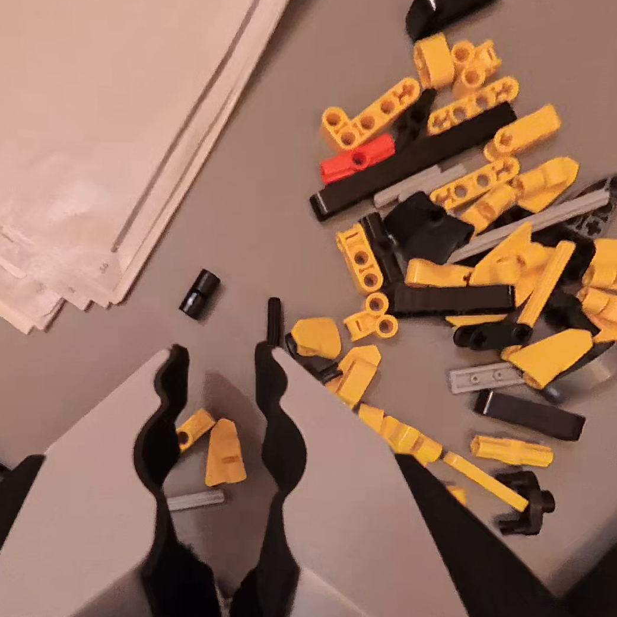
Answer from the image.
Of the two, the point at <66, 347> and the point at <34, 511>, the farther is the point at <66, 347>.
Taking depth into account, the point at <50, 58> and the point at <261, 50> are 7.2 cm apart.
The picture puts the point at <233, 197> at a depth of 17.7 cm.
Between the point at <530, 468> and the point at <233, 197>, the distance is 14.0 cm.
The point at <50, 348> appears at a camera distance of 15.9 cm.
Along the camera's viewing axis, the point at <530, 468> is 17.4 cm out.
By my estimate, the point at <50, 58> is 17.4 cm from the camera.
The straight-line distance between the point at <34, 511> and the point at <66, 347> is 10.2 cm.
